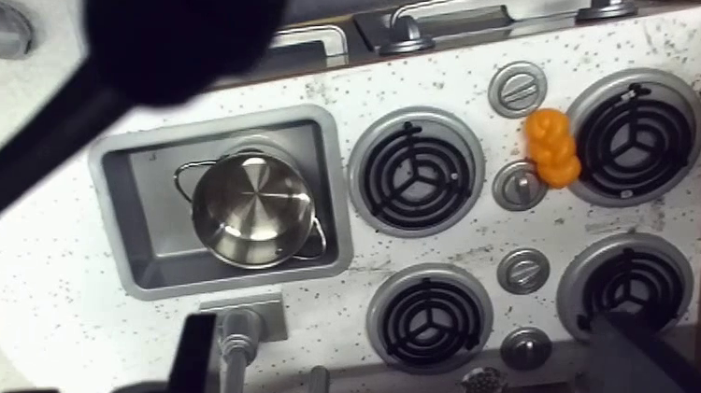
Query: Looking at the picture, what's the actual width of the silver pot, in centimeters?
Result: I'd estimate 13.1 centimetres.
